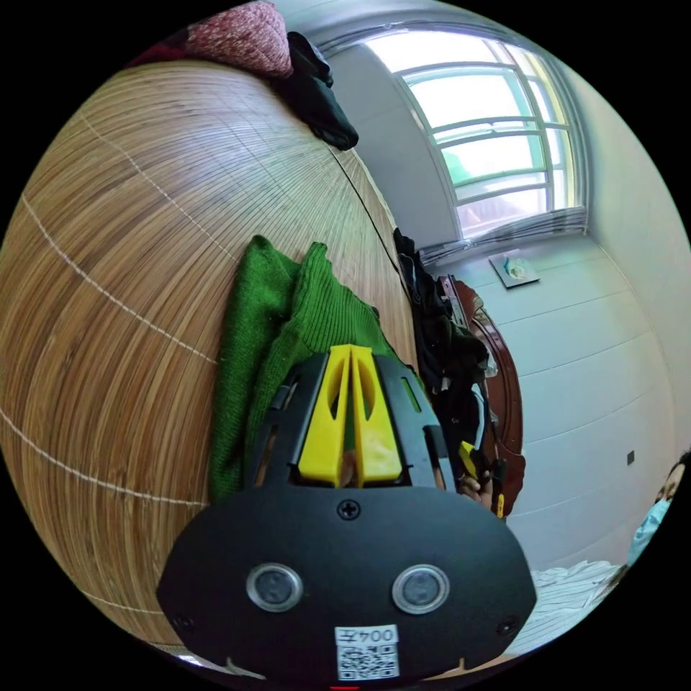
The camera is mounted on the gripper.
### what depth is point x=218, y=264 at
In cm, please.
14.0cm.

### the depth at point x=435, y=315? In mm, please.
1190mm.

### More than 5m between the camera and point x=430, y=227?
Nope.

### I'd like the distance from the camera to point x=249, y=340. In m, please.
0.148m.

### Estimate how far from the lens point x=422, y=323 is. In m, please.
1.130m.

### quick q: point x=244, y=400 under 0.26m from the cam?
Yep.

